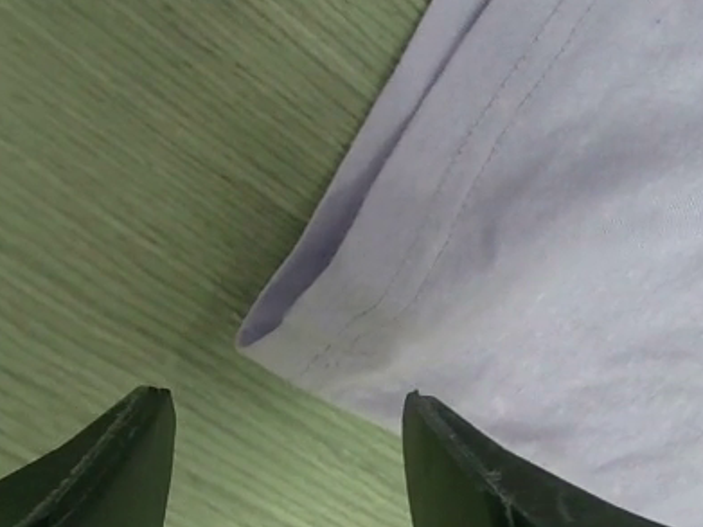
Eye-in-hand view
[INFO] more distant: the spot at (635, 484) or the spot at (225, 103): the spot at (635, 484)
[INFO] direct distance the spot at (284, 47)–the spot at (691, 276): 11.1 centimeters
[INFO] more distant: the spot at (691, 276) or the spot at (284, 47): the spot at (691, 276)
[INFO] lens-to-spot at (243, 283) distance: 15.7 centimeters
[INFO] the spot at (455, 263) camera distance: 16.6 centimeters
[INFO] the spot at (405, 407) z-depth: 16.0 centimeters
